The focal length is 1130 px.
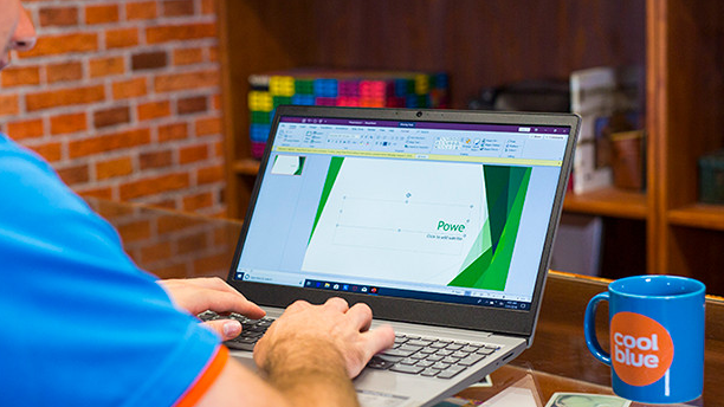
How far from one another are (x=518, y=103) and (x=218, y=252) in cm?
146

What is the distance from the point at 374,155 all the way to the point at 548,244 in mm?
240

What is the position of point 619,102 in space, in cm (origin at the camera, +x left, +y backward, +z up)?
(-66, -294, 26)

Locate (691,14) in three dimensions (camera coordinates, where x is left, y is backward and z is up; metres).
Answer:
(-0.76, -2.66, 0.44)

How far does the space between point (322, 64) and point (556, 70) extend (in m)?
0.82

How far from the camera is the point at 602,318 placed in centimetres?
123

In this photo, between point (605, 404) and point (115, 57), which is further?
point (115, 57)

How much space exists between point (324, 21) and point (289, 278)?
7.81 feet

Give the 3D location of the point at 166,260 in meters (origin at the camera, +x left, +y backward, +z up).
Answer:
(0.30, -1.73, -0.09)

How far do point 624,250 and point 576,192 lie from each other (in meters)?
0.35

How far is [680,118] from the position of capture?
2672 millimetres

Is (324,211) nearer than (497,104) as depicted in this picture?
Yes

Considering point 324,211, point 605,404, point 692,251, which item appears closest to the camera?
point 605,404

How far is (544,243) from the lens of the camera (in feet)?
4.01

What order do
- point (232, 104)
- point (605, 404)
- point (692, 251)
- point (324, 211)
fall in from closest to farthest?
point (605, 404) → point (324, 211) → point (692, 251) → point (232, 104)

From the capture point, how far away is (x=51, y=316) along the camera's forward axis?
70cm

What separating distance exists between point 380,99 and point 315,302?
190 cm

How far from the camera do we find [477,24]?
3304 mm

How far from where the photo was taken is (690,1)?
2653 millimetres

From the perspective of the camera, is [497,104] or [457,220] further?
[497,104]

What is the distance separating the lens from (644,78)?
119 inches

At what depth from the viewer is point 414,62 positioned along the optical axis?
3.46 metres

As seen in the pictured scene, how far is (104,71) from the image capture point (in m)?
3.14
